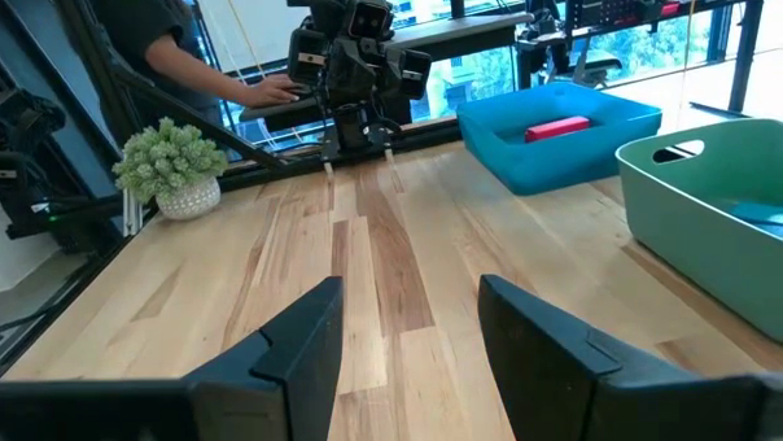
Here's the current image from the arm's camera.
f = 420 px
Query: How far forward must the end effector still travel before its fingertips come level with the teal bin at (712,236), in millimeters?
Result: 155
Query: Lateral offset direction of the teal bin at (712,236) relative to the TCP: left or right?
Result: right
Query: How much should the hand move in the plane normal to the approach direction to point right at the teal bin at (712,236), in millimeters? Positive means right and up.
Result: 208, -49
